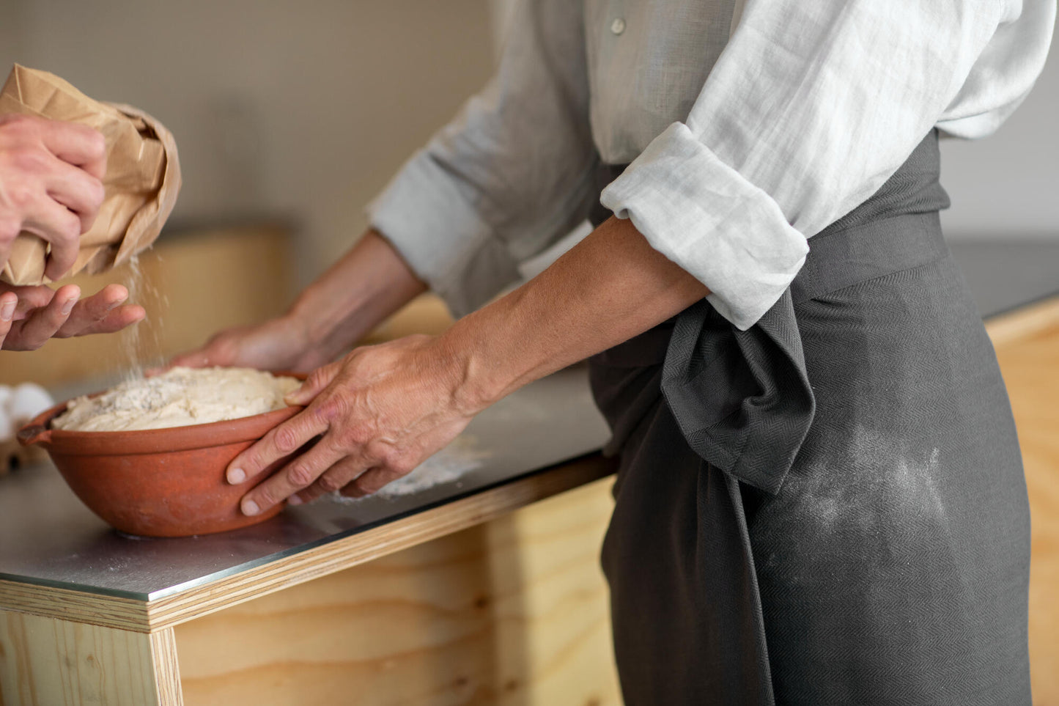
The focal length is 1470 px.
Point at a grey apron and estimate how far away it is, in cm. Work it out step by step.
Pixel: (824, 484)
Edges: (769, 700), (930, 135)
Span in pixels = √((930 - 769)² + (700 - 135)²) = 587 px
True span ≈ 43.7 cm
Distance = focal length · true span / span in pixels = 1470 · 43.7 / 587 = 109.4 cm
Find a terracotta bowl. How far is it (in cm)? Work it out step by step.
Pixel: (160, 471)
Edges: (18, 439), (274, 471)
Span in pixels = √((274 - 18)² + (471 - 439)²) = 258 px
True span ≈ 19.8 cm
Distance = focal length · true span / span in pixels = 1470 · 19.8 / 258 = 112.8 cm
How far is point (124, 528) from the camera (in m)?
1.168
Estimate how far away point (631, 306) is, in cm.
106.5
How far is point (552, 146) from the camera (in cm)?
145.9
